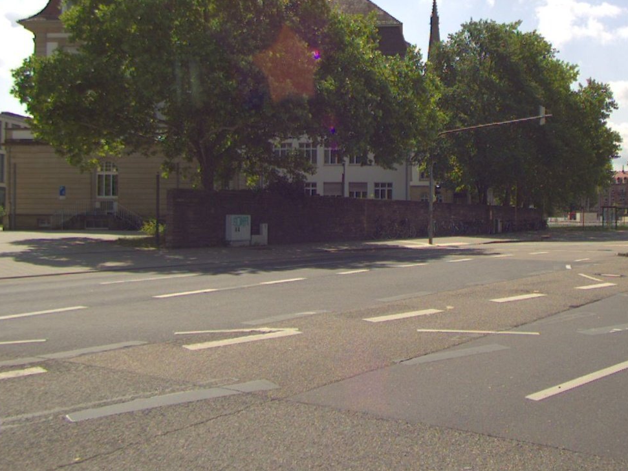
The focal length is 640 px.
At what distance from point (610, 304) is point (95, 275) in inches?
456

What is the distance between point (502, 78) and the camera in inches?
2128

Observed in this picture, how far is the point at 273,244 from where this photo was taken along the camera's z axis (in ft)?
89.1

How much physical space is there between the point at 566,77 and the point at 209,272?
52.1 metres

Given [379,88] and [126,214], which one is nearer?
[379,88]

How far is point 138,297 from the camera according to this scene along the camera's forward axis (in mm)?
10817

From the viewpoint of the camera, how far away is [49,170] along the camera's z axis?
45256 millimetres

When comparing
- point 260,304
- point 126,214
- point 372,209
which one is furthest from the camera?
point 126,214

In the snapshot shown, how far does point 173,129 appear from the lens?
3019 centimetres

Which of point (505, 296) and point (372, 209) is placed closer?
point (505, 296)

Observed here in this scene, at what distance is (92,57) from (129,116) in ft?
19.2

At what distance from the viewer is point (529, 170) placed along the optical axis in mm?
65505

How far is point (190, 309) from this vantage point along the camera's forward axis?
9.43 meters

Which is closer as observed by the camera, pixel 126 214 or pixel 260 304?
pixel 260 304

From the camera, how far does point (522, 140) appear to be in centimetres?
4680

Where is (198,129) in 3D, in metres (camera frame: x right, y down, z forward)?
(-5.62, -4.96, 31.10)

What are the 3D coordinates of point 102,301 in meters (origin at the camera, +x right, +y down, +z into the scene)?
(-3.43, 1.01, 10.61)

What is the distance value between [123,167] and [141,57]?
22.0m

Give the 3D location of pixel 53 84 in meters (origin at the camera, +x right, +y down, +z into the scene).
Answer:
(-9.73, -5.44, 24.16)

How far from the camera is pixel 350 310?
8.96 metres

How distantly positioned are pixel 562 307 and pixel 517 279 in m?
3.57

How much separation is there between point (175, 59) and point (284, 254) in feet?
26.8

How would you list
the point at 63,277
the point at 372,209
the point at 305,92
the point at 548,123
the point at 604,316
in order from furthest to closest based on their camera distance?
1. the point at 548,123
2. the point at 372,209
3. the point at 305,92
4. the point at 63,277
5. the point at 604,316
